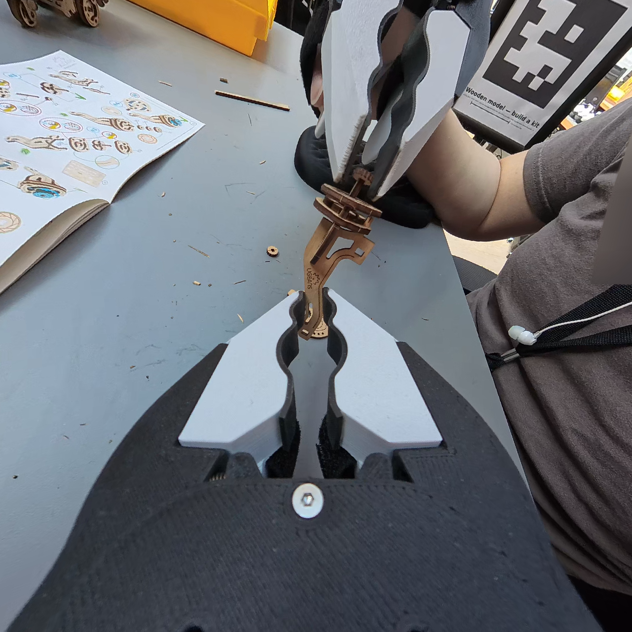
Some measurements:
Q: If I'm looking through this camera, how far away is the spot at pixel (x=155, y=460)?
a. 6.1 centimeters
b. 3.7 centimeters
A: a. 6.1 centimeters
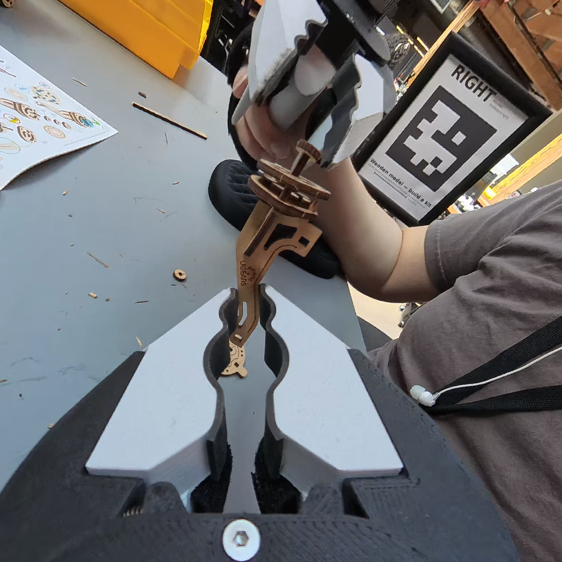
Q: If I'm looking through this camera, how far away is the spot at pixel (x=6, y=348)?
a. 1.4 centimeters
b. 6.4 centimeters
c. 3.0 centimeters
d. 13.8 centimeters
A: d. 13.8 centimeters
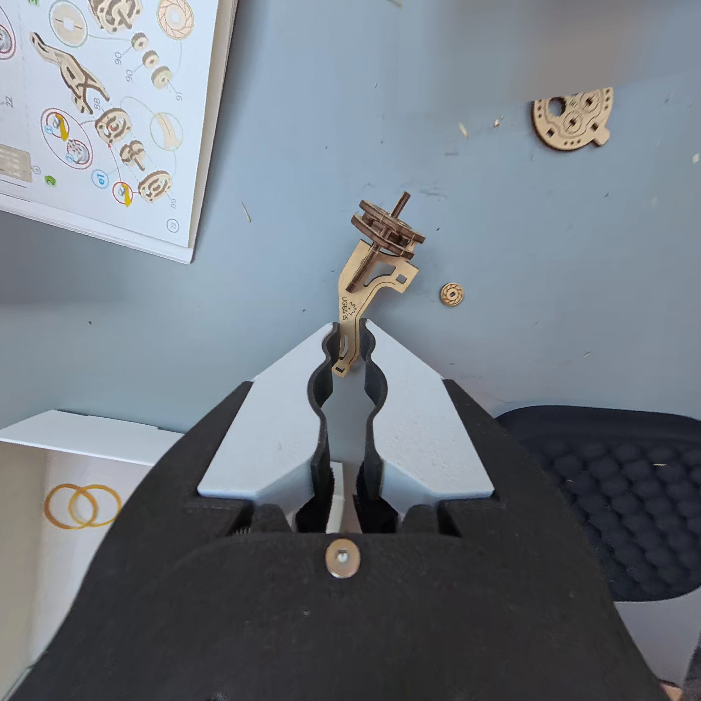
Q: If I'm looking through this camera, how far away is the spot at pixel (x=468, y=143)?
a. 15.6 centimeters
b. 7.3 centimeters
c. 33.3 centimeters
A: a. 15.6 centimeters
